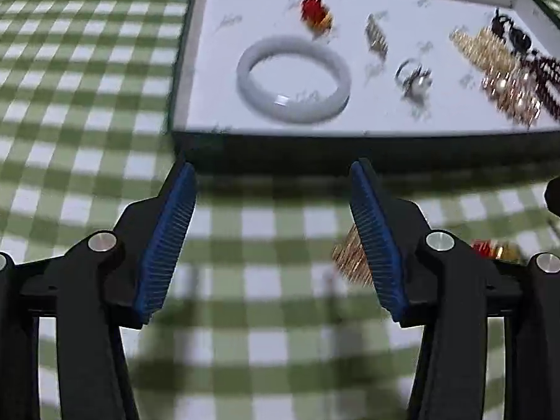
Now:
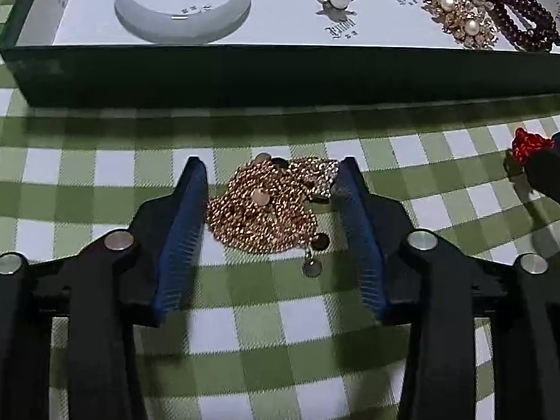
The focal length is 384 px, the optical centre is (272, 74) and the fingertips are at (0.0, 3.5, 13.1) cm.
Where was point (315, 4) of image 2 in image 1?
[398, 90]
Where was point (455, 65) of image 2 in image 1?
[507, 140]
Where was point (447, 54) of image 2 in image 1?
[502, 134]
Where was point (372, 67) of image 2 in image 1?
[447, 144]
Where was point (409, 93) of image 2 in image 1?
[473, 162]
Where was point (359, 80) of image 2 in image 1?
[437, 153]
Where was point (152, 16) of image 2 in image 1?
[277, 101]
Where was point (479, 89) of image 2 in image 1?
[525, 156]
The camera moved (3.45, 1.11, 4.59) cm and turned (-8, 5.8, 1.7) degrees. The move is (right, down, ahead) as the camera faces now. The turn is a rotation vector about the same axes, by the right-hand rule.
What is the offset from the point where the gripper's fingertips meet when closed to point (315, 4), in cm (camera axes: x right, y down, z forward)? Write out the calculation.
Match in image 1: (398, 90)
Lens distortion: too large to triangulate
Depth: about 20.2 cm
Right of the camera = (x - centre x) * depth / focal length = (315 - 272) * 20.2 / 384 = 2.3 cm
Down from the camera = (y - centre y) * depth / focal length = (4 - 74) * 20.2 / 384 = -3.7 cm
From the fingertips = (right, down, depth) - fingertips = (2.3, -3.7, 20.2) - (0.0, 3.5, 13.1) = (2.3, -7.2, 7.1) cm
Between the fingers? no
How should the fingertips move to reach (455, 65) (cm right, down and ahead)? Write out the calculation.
Match in image 1: (507, 140)
Lens distortion: too large to triangulate
Depth: about 14.7 cm
Right of the camera: about 7.6 cm
Down from the camera: about -0.4 cm
From the fingertips = (right, down, depth) - fingertips = (7.6, -0.4, 14.7) - (0.0, 3.5, 13.1) = (7.6, -3.9, 1.6) cm
Between the fingers? no
